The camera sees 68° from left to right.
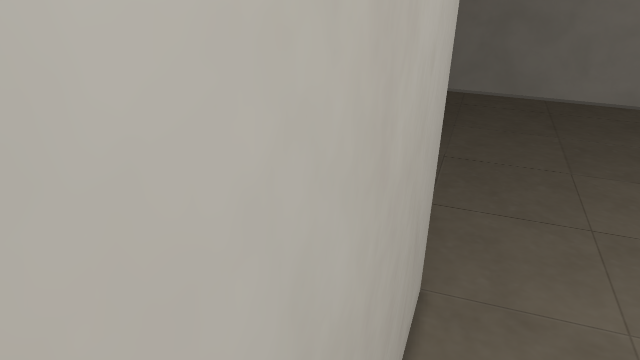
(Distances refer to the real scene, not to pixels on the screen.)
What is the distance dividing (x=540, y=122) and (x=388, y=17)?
3.067 meters

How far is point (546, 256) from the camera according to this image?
1.599 metres

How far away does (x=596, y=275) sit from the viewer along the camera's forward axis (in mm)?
1504

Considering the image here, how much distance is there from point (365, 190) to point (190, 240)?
0.878 feet

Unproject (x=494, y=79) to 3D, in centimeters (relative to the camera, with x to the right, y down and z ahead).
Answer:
(141.9, -81.7, 383.8)

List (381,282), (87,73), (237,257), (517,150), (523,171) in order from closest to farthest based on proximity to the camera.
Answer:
1. (87,73)
2. (237,257)
3. (381,282)
4. (523,171)
5. (517,150)

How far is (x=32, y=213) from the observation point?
9.5 cm

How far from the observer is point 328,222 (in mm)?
309

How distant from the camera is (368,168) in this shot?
405mm

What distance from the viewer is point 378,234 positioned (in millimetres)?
511

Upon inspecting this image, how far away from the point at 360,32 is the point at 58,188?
24.7 centimetres

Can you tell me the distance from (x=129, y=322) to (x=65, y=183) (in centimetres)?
4.8

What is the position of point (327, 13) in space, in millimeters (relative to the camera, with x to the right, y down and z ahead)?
(4, -86, 244)

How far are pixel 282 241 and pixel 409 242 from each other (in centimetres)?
65.8

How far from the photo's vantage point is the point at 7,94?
86 mm

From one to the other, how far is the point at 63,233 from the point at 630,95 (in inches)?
167.67

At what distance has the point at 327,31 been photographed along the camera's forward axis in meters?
0.248

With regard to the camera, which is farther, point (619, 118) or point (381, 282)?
point (619, 118)

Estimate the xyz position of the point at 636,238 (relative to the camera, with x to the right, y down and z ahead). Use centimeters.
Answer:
(115.9, 21.4, 172.9)

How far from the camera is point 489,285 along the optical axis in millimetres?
1439

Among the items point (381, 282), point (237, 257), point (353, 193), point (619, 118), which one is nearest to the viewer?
point (237, 257)

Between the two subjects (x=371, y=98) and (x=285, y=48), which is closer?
(x=285, y=48)

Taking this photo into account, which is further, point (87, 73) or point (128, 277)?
point (128, 277)
